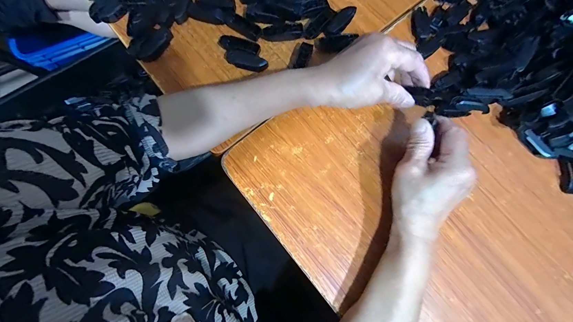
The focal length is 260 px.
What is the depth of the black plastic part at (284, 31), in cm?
36.8
